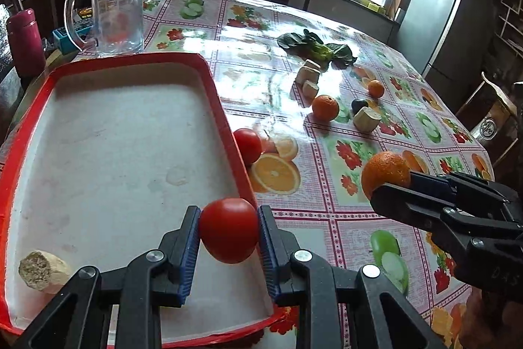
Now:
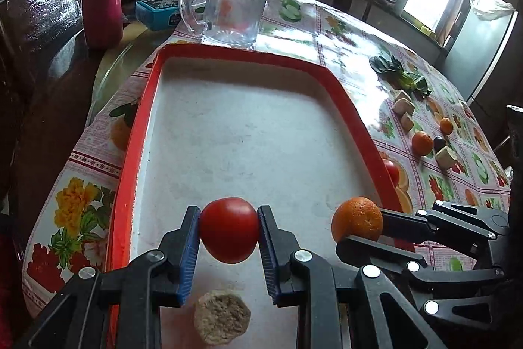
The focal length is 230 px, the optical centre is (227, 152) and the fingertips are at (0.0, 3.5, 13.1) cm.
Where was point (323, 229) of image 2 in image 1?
[159, 204]
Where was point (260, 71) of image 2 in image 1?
[138, 71]
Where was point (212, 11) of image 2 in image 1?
[99, 28]
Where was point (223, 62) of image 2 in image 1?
[105, 71]
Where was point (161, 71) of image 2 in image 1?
[53, 90]
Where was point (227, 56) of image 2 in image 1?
[109, 65]
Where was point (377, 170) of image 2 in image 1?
[227, 142]
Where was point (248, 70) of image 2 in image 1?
[128, 73]
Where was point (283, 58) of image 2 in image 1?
[160, 55]
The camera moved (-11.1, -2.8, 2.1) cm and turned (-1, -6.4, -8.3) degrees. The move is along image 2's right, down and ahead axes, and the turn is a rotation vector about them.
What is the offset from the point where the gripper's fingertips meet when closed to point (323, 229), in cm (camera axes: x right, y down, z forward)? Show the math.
Same point in image 1: (159, 204)
Lens distortion: too large to triangulate
Estimated depth ≈ 15.8 cm
Right of the camera ≈ 7.3 cm
Down from the camera ≈ 5.9 cm
From the fingertips = (right, down, depth) − fingertips = (7.3, 5.9, 15.8) − (0.0, 3.5, 13.1) = (7.3, 2.4, 2.7) cm
Would the fingertips close on that exact spot? no
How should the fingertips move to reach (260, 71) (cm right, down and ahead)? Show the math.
Same point in image 1: (138, 71)
Lens distortion: too large to triangulate
Estimated depth ≈ 25.9 cm
Right of the camera ≈ 3.8 cm
Down from the camera ≈ -9.7 cm
From the fingertips = (right, down, depth) − fingertips = (3.8, -9.7, 25.9) − (0.0, 3.5, 13.1) = (3.8, -13.2, 12.8) cm
Would the fingertips close on that exact spot? no
